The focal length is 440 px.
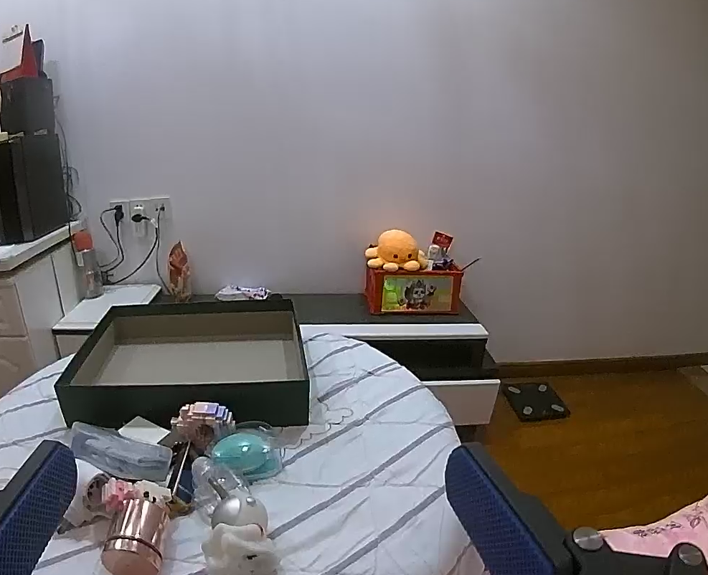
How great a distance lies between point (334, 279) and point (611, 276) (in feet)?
4.39

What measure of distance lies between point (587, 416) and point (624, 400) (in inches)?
12.77

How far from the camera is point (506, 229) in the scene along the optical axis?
1.74m

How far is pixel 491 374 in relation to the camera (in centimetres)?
145.4

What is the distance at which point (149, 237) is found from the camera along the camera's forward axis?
155.5 centimetres

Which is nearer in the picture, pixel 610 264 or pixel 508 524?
pixel 508 524

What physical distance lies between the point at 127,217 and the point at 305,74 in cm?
85.9

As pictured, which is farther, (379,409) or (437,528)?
(379,409)

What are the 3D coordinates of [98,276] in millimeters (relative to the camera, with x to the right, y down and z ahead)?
(-976, -56, 1507)

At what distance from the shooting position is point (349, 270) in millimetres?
1712

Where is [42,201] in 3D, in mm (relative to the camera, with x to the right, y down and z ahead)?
(-1062, -328, 1249)

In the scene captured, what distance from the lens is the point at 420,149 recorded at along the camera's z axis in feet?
5.25

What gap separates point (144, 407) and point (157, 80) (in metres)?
1.41

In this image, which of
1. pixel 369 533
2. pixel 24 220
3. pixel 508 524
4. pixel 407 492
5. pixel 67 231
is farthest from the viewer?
pixel 67 231

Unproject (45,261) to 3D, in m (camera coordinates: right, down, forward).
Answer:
(-1.010, -0.106, 1.211)

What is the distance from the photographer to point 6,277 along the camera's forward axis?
101.1cm

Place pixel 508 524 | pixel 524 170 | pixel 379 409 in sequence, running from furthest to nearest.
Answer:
pixel 524 170, pixel 379 409, pixel 508 524

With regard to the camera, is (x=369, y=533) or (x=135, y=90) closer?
(x=369, y=533)

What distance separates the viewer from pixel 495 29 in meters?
1.48

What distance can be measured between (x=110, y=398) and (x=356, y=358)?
1.058 feet

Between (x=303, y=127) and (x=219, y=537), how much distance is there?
1469mm

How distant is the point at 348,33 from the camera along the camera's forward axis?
1428mm

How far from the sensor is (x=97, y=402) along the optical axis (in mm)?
399
